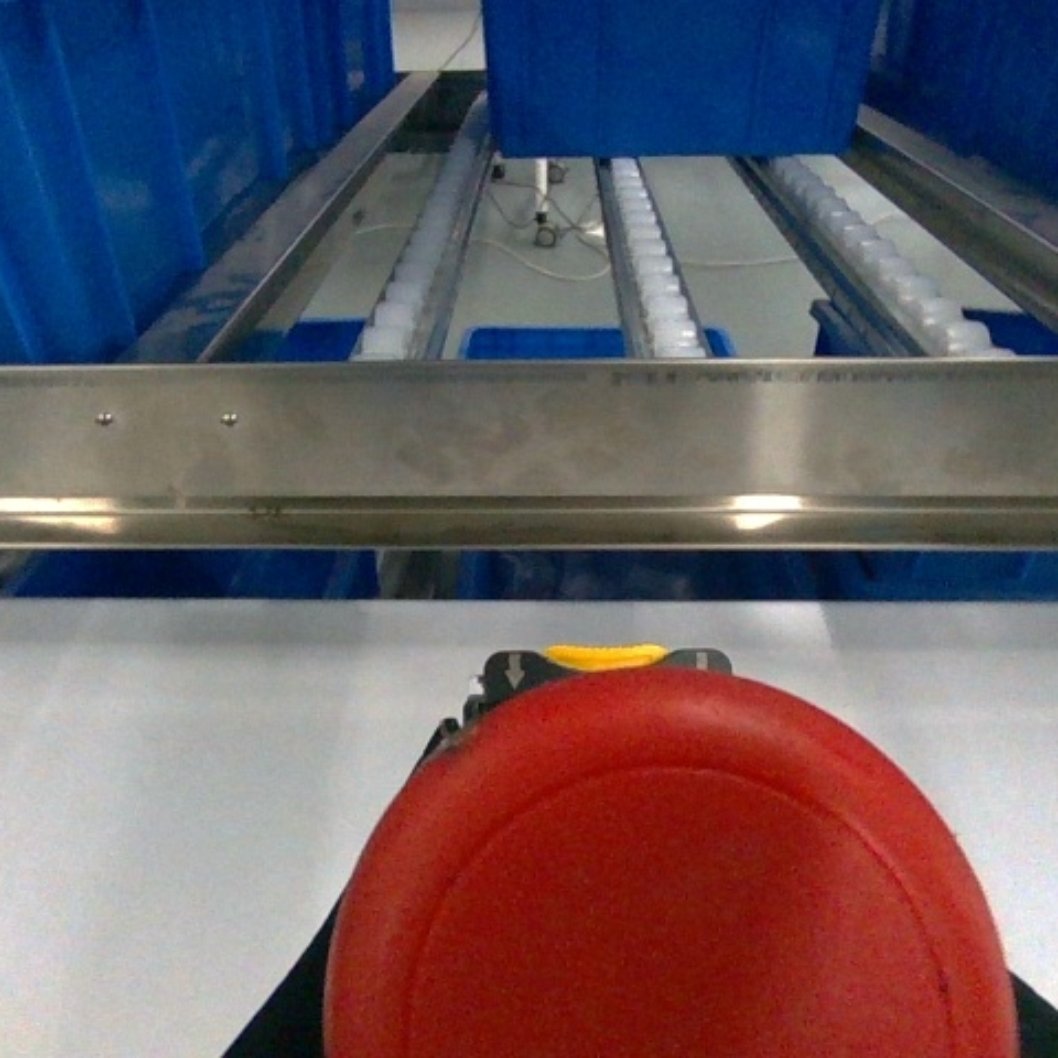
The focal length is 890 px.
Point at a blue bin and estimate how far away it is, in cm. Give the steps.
Location: (602, 78)
Edges: (490, 78), (862, 78)
Apparent span = 862 - 490 = 372 px
True span ≈ 31.8 cm
Distance from the camera = focal length · true span / apparent span = 890 · 31.8 / 372 = 76.1 cm
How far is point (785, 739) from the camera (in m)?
0.07
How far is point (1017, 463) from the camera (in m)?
0.40
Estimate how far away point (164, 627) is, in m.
0.51
